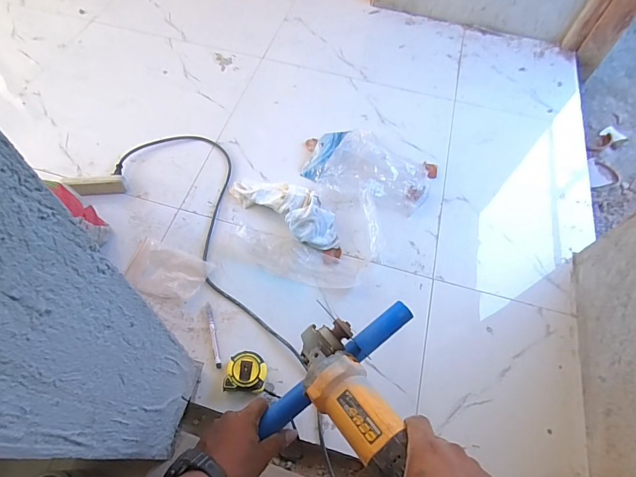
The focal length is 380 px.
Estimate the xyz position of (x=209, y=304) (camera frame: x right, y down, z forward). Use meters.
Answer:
(-0.224, 0.137, 0.772)

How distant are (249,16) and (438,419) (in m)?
1.320

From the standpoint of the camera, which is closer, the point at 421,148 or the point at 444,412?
the point at 444,412

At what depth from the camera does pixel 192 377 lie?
26.05 inches

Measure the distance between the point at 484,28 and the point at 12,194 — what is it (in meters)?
1.531

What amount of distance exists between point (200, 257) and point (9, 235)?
616mm

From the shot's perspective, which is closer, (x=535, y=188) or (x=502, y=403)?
(x=502, y=403)

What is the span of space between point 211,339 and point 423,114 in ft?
2.775

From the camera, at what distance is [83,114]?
0.986 m

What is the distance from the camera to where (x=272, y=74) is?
1.154 m

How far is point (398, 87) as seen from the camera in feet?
3.857

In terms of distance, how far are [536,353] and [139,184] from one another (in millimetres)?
950

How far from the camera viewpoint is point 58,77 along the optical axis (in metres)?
1.074

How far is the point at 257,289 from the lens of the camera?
0.800m

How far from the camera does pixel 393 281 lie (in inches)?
32.96

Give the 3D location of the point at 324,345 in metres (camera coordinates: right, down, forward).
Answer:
(0.007, 0.134, 0.478)

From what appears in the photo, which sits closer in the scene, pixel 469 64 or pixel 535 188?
pixel 535 188

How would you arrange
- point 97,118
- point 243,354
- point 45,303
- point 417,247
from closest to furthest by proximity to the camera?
point 45,303, point 243,354, point 417,247, point 97,118

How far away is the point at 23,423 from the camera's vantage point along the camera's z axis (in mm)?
269

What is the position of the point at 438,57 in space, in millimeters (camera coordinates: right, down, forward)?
(390, -587, 1263)

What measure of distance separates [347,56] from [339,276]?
0.785 meters

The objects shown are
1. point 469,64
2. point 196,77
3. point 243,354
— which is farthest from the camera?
point 469,64

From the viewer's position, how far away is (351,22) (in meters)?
1.322
